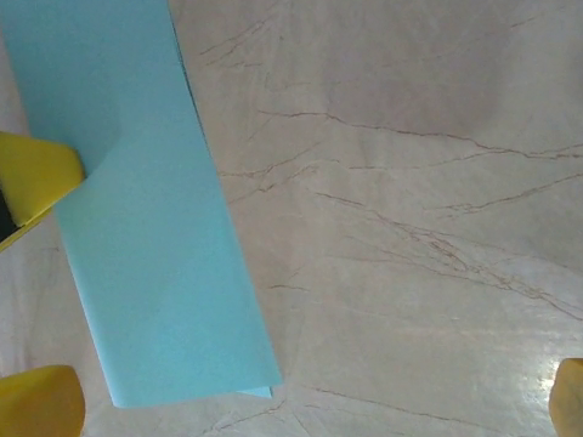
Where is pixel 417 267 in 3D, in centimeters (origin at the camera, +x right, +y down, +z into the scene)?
(3.5, 1.4, 13.1)

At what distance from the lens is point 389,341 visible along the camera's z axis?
0.143m

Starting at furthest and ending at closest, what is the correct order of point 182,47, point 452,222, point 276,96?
point 182,47 → point 276,96 → point 452,222

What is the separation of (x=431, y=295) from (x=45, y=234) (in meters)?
0.239

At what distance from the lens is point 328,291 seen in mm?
154

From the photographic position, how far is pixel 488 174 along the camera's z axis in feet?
0.369

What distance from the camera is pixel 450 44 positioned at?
0.364 ft

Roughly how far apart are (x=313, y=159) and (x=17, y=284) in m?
0.279

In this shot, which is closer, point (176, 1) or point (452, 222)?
point (452, 222)

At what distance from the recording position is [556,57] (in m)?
0.098

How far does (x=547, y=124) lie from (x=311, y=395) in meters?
0.119

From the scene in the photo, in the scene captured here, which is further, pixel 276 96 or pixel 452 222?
pixel 276 96

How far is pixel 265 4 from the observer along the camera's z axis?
0.467 ft

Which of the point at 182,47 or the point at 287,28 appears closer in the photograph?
the point at 287,28

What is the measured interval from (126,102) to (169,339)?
4.14 inches

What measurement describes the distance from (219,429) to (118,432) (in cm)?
10.4

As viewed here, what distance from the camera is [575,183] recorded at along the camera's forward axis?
0.332 feet

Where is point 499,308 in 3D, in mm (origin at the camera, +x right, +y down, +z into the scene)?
(53, 23, 119)

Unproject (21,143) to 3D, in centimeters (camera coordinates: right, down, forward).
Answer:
(-9.7, -2.7, 17.3)

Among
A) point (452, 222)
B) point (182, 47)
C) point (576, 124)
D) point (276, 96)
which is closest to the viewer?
point (576, 124)

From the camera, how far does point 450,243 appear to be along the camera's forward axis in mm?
123

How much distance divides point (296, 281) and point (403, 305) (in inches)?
1.56

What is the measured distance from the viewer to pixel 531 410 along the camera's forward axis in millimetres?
120
